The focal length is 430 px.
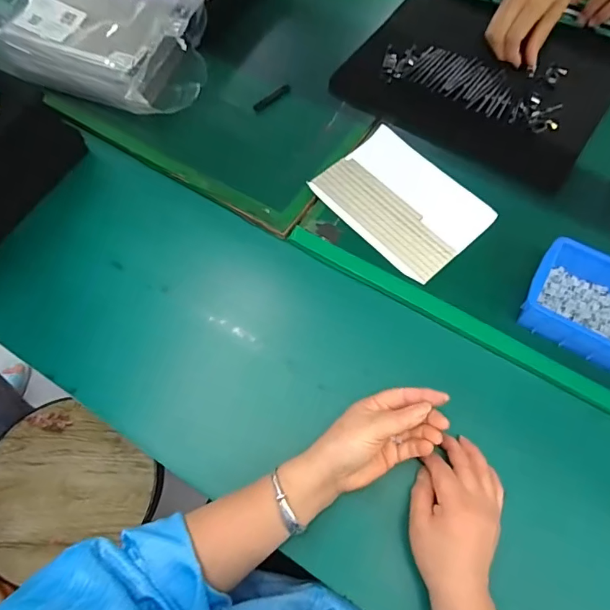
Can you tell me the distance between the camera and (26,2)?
0.65 meters

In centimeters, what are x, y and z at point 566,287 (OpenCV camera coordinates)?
(29.1, -1.8, 46.9)

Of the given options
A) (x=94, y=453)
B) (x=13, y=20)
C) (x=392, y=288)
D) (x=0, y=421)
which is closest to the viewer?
(x=392, y=288)

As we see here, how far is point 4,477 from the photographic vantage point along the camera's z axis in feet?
2.29

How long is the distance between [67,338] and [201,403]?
6.54 inches

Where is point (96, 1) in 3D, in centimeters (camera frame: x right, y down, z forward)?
(-28.3, -41.2, 62.3)

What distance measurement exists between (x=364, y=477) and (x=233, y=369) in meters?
0.23

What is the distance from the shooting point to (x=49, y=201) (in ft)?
1.92

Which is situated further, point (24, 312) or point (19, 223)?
point (19, 223)

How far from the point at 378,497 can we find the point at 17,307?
454mm

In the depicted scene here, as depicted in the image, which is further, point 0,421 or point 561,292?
point 0,421

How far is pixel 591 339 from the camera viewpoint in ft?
1.37

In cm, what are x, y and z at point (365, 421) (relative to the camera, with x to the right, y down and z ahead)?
(5.7, 10.9, 39.9)

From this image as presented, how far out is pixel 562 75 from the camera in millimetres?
608

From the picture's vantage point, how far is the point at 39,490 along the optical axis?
2.270 feet

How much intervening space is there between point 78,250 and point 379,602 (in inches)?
20.18

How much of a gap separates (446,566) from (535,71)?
64.6cm

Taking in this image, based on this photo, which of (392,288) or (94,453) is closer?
(392,288)

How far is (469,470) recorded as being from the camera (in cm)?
39.4

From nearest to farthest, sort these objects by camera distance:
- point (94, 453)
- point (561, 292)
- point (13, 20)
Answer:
point (561, 292), point (13, 20), point (94, 453)

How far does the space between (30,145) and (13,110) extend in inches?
1.82

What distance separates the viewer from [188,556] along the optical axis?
34.9cm

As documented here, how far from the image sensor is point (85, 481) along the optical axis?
27.23 inches
